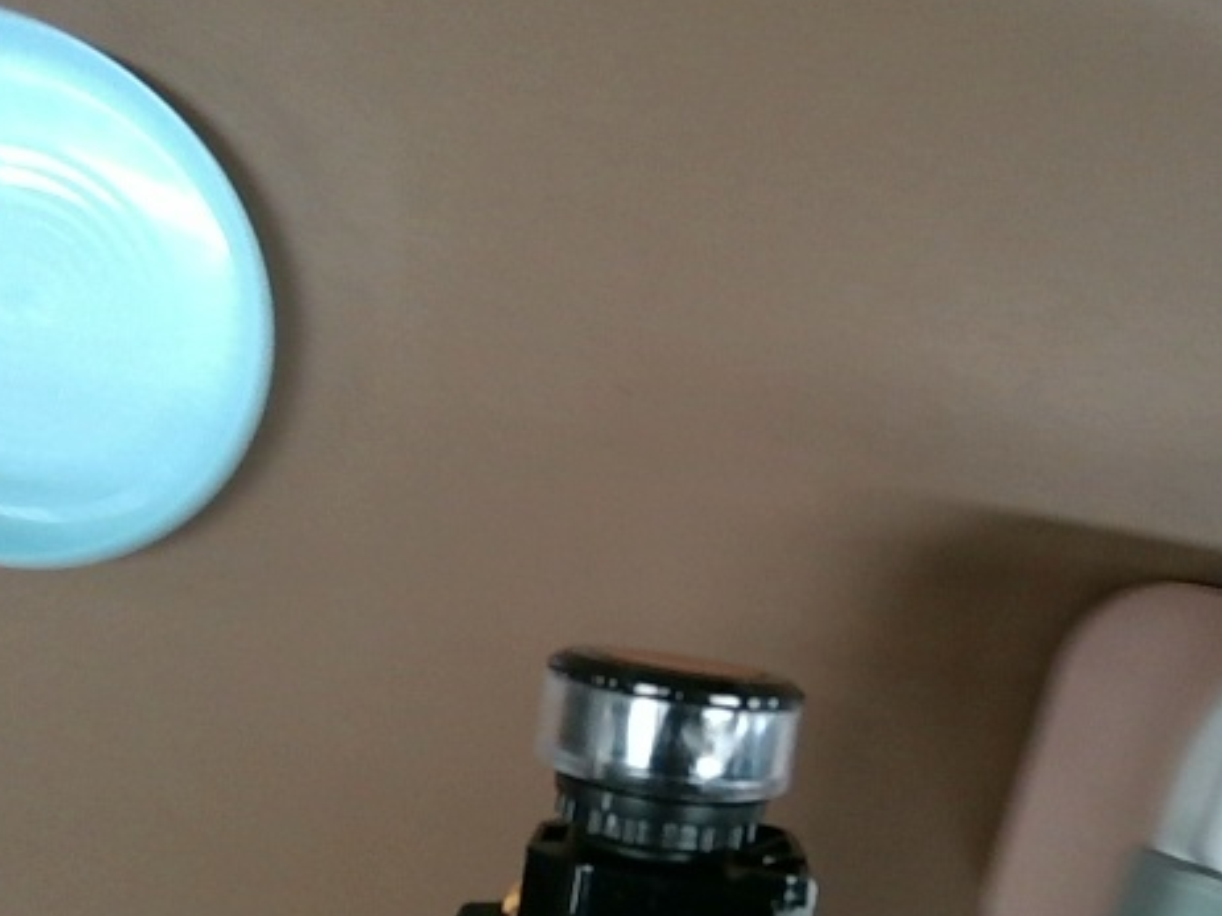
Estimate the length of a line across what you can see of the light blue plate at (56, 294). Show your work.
True size: about 18.1 cm
Edges: (54, 30), (54, 566)
Size in the image = 566 - 30 = 536 px
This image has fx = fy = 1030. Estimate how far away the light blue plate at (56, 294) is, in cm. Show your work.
Depth = focal length * true size / size in the image = 1030 * 18.1 / 536 = 34.8 cm
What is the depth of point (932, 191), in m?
0.386
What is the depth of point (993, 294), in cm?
39.9
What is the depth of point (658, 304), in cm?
38.8
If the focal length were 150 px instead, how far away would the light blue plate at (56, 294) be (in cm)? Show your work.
Depth = focal length * true size / size in the image = 150 * 18.1 / 536 = 5.1 cm
